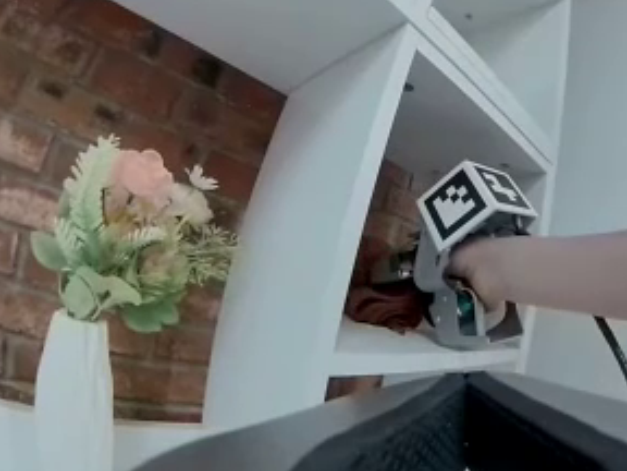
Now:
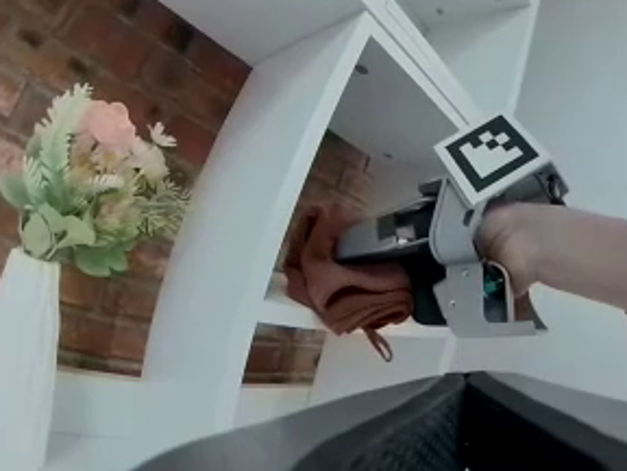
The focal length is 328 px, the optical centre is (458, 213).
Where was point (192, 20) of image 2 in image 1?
[218, 54]
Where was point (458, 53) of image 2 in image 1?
[498, 57]
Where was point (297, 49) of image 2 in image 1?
[335, 71]
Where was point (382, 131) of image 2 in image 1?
[430, 147]
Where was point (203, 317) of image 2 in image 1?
[267, 366]
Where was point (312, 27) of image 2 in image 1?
[349, 46]
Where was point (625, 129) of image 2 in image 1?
out of view
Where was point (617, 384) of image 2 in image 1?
out of view
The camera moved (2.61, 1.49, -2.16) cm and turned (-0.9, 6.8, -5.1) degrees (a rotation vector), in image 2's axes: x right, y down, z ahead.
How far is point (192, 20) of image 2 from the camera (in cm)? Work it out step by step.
Match in image 1: (218, 54)
Lens distortion: too large to triangulate
Depth ≈ 29.9 cm
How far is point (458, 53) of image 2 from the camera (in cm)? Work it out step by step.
Match in image 1: (498, 57)
Lens distortion: too large to triangulate
Depth ≈ 59.5 cm
